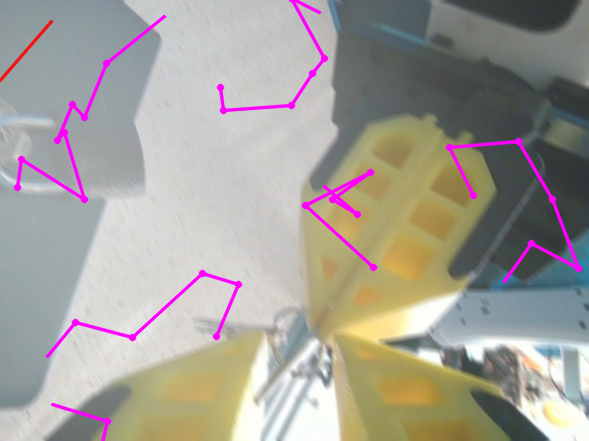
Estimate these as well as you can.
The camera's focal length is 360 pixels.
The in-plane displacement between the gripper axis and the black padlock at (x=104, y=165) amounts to 72 millimeters left and 32 millimeters up.
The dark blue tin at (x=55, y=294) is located 93 millimeters from the end effector's fingertips.
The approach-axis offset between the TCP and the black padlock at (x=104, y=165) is 56 millimeters.
